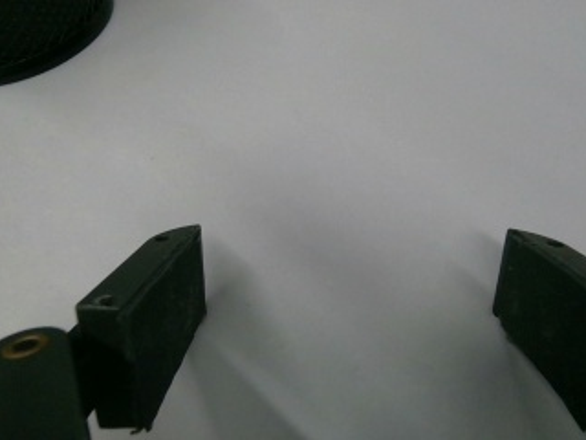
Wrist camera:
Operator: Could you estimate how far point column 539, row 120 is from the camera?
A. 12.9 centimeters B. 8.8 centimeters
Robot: A.
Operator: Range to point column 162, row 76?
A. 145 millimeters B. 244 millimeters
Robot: A.
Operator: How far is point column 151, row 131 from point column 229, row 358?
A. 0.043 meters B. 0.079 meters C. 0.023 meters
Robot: B.
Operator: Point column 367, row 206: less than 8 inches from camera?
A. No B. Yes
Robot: B.
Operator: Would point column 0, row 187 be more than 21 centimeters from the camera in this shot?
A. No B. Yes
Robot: A.
